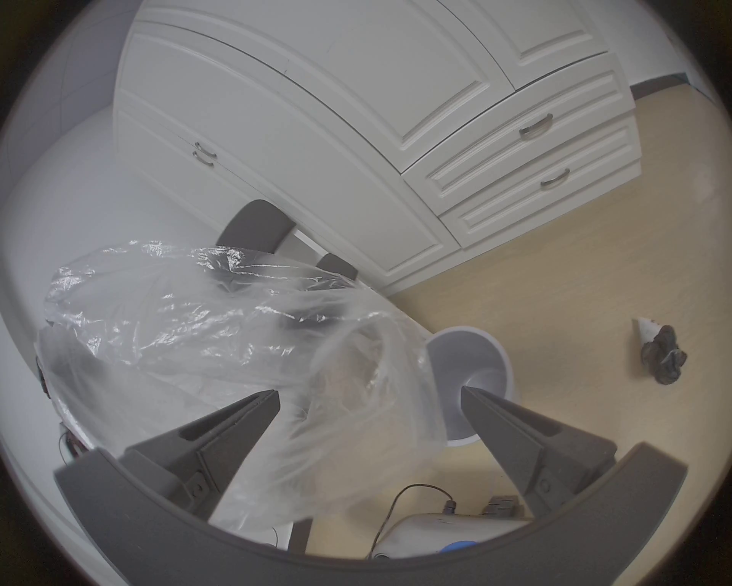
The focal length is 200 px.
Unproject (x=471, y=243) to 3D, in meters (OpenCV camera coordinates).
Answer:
(0.394, -0.188, 0.673)

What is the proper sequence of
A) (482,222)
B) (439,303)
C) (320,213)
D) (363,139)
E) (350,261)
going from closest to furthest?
(363,139) < (482,222) < (320,213) < (439,303) < (350,261)

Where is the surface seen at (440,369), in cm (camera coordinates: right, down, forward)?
(18.8, 18.7, 45.8)

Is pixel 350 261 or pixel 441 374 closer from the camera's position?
pixel 441 374

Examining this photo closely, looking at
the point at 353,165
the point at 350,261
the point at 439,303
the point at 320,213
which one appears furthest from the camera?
the point at 350,261

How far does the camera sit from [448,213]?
0.60 meters

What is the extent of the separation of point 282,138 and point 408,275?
2.350 ft

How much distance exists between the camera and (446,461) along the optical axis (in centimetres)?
42.0

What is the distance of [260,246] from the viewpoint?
660 mm

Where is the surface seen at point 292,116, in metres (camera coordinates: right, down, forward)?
(-0.209, -0.502, 0.423)

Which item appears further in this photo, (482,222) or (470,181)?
(482,222)

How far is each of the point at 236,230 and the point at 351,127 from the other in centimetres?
51.6

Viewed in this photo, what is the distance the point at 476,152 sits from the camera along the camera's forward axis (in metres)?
0.42

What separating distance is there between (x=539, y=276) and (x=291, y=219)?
895mm

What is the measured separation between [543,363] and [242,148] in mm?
1095

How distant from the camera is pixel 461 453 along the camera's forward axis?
407 mm

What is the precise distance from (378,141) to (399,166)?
0.09m

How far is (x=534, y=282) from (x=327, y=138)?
2.460 feet

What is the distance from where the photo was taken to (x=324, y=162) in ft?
1.75

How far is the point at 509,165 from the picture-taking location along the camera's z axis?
41.4 cm

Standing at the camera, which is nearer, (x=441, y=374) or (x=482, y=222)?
(x=441, y=374)

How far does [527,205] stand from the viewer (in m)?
0.50

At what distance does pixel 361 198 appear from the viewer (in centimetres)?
62.1
